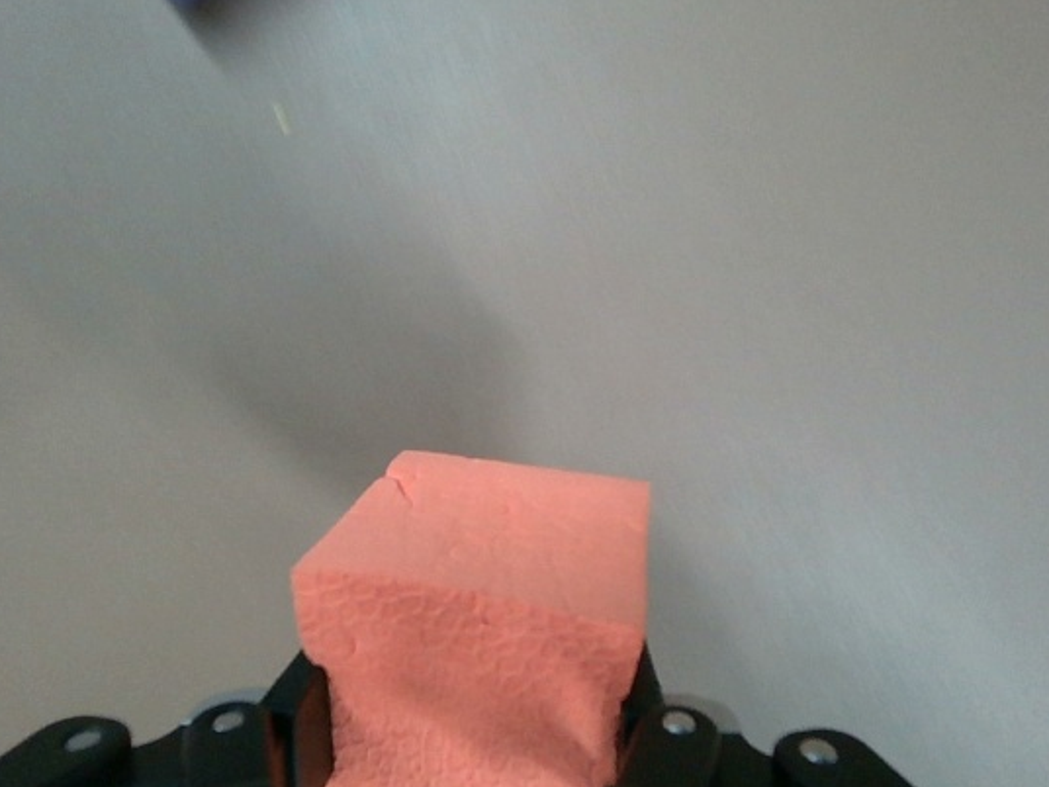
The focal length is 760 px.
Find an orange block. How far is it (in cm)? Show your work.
Location: (472, 598)
Endpoints: (308, 654), (638, 654)
Size in the image = 638 - 308 = 330 px
Physical size: about 5.8 cm
Depth = focal length * physical size / size in the image = 760 * 5.8 / 330 = 13.4 cm
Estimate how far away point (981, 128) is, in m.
0.24
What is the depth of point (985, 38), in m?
0.24
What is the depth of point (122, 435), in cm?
26.9
